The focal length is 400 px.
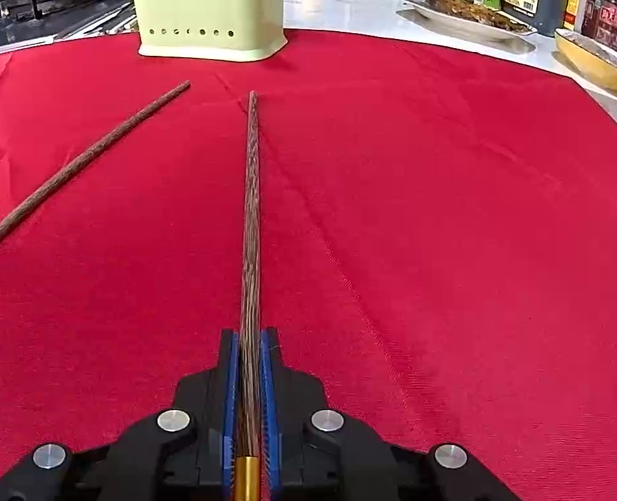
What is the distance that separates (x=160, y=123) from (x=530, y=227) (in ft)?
0.758

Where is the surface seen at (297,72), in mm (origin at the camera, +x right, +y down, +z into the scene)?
(-6, -145, 305)

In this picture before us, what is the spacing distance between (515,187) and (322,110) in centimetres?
13.4

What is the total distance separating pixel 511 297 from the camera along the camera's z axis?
0.516ft

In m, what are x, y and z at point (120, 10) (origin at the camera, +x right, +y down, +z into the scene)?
(-0.297, -0.404, 0.524)

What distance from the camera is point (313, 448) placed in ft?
0.237

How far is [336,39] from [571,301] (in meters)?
0.340

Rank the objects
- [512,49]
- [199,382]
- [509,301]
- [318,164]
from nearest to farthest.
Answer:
[199,382] < [509,301] < [318,164] < [512,49]

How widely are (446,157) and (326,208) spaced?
0.305 feet

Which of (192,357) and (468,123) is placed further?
(468,123)

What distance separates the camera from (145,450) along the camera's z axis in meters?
0.063

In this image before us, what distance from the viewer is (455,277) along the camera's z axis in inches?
6.41

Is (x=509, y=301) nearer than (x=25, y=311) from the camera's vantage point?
No

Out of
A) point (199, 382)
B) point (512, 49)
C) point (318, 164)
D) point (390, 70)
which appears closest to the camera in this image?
point (199, 382)

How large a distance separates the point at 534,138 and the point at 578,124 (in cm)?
9.0

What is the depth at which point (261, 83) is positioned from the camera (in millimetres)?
287

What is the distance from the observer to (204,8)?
29.4 centimetres

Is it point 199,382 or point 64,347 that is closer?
point 199,382

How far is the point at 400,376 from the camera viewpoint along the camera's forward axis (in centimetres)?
13.1

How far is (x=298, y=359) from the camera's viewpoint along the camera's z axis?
0.134 meters

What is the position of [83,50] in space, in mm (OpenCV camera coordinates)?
(-249, -232, 363)

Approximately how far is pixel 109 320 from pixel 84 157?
0.401 ft

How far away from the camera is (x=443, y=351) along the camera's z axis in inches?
5.44
